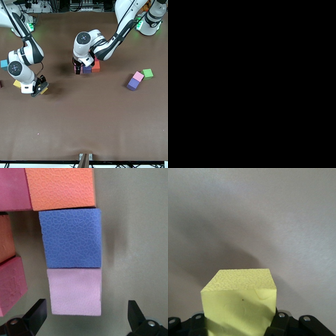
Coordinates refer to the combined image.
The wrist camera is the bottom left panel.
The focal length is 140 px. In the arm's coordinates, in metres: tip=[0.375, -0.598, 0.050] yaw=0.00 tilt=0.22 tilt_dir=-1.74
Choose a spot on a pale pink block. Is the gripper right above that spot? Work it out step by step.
Pale pink block: at (75, 291)
Spot straight below the gripper: (87, 307)
Gap right in the picture ≈ -0.013 m
Gap up in the picture ≈ 0.024 m
Picture right, in the arm's axes = (cos(yaw), sin(yaw)) = (cos(0.00), sin(0.00)) = (1.000, 0.000)
Picture up, in the arm's axes = (-sin(yaw), cos(yaw)) = (0.000, 1.000)
Move = gap right × picture right + gap up × picture up = -0.013 × (1.000, 0.000) + 0.024 × (0.000, 1.000) = (-0.013, 0.024) m
Target = tip + move = (0.375, -0.598) + (-0.013, 0.024) = (0.362, -0.574) m
Distance to move = √((-0.013)² + 0.024²) = 0.027 m
Lined up (within 0.02 m)? 0.027 ≥ 0.02, so no
